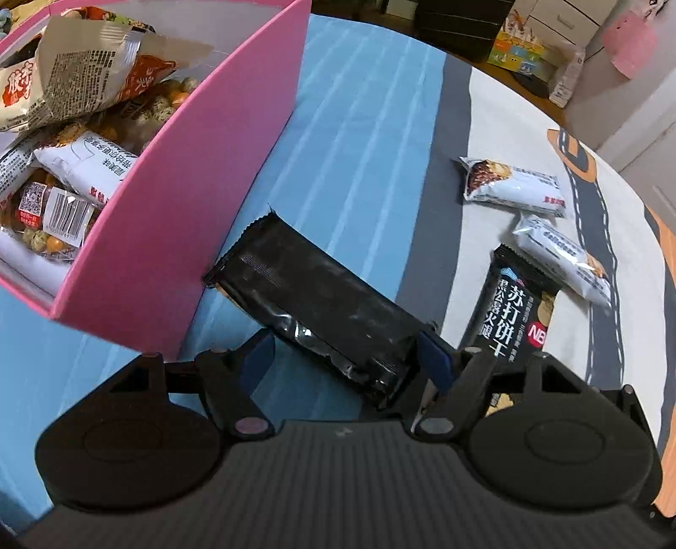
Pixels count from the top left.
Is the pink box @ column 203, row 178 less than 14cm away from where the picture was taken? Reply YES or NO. YES
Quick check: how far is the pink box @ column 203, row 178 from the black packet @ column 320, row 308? Roughly 8.2cm in a straight line.
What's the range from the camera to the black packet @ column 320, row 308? Estimated at 15.3cm.
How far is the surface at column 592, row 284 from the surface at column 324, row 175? About 20.2cm.
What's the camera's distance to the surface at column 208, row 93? 8.4cm, roughly.
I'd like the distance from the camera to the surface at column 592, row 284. The surface at column 592, row 284 sits about 17.2cm away.
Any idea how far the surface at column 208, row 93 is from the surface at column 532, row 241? About 20.4cm, straight-line.
